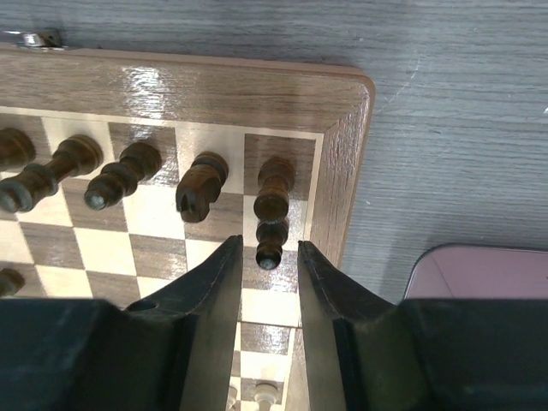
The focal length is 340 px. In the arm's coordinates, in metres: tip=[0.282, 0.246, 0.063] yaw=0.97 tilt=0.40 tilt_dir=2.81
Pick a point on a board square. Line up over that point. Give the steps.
Board square: pixel (52, 243)
Going straight down, the gripper lands at: (269, 245)
Offset right in the image ~ -0.123 m
Offset up in the image ~ -0.020 m
Image right, in the arm's axes = (cos(yaw), sin(yaw)) = (cos(0.97), sin(0.97)) = (0.565, 0.825)
Image up, in the arm's axes = (-sin(yaw), cos(yaw)) = (-0.825, 0.565)
Move = offset right * image right + offset up * image up = -0.123 * (0.565, 0.825) + (-0.020) * (-0.825, 0.565) = (-0.053, -0.113) m
Goal = tip + move = (0.282, 0.246) + (-0.053, -0.113) = (0.229, 0.133) m
Length of the move = sqrt((-0.053)**2 + (-0.113)**2) = 0.125 m
Lined up before moving (within 0.02 m)? 0.125 >= 0.02, so no
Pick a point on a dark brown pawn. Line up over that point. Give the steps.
Dark brown pawn: pixel (18, 153)
Going straight down, the gripper lands at: (269, 245)
Offset right in the image ~ -0.113 m
Offset up in the image ~ 0.036 m
Image right, in the arm's axes = (cos(yaw), sin(yaw)) = (cos(0.97), sin(0.97)) = (0.565, 0.825)
Image up, in the arm's axes = (-sin(yaw), cos(yaw)) = (-0.825, 0.565)
Move = offset right * image right + offset up * image up = -0.113 * (0.565, 0.825) + 0.036 * (-0.825, 0.565) = (-0.094, -0.073) m
Goal = tip + move = (0.282, 0.246) + (-0.094, -0.073) = (0.188, 0.173) m
Length of the move = sqrt((-0.094)**2 + (-0.073)**2) = 0.119 m
Lined up before moving (within 0.02 m)? 0.119 >= 0.02, so no
